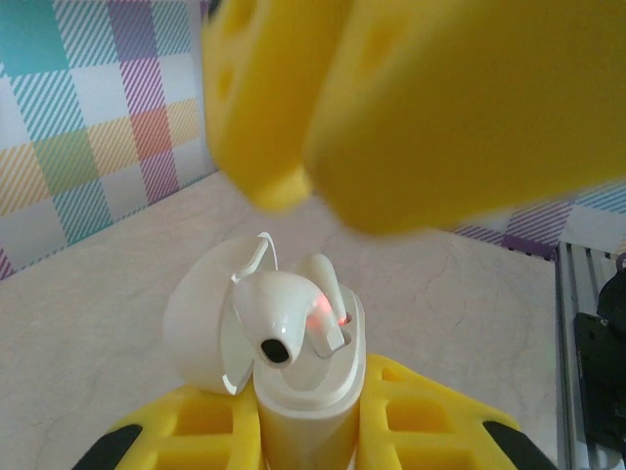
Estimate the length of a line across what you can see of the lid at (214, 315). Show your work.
Physical size ~ 2.9 cm
Edges: (198, 386), (233, 239)
Apparent size = sqrt((233 - 198)**2 + (386 - 239)**2) = 151 px
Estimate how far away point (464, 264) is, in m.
0.63
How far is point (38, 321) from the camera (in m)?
0.48
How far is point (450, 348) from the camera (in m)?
0.47
